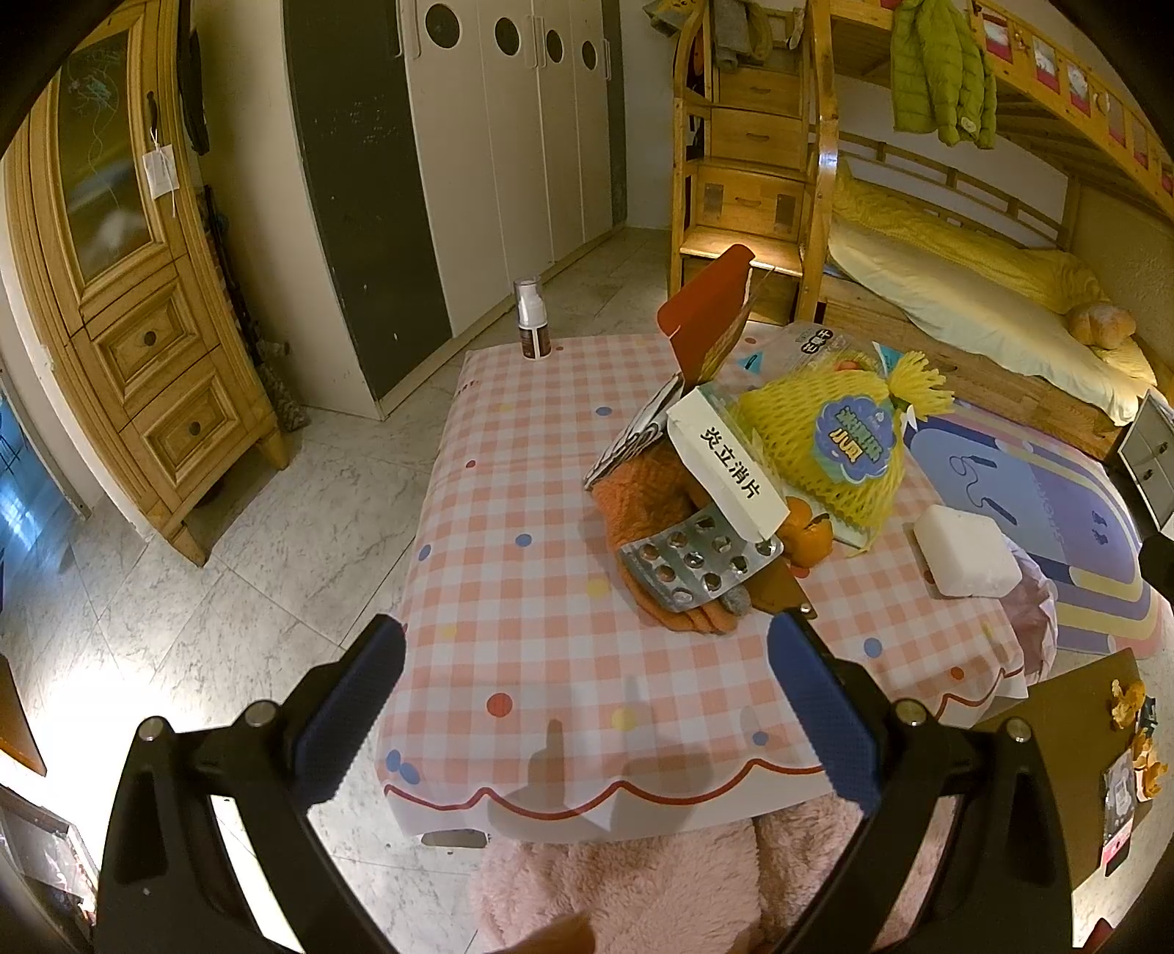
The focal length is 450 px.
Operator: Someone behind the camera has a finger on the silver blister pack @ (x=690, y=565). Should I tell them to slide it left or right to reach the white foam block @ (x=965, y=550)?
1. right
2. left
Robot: 1. right
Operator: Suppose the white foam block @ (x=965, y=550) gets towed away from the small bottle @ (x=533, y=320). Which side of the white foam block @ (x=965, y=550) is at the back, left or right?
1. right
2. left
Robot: 2. left
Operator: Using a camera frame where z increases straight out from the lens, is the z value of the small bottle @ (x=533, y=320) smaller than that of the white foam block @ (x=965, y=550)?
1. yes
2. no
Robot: 2. no
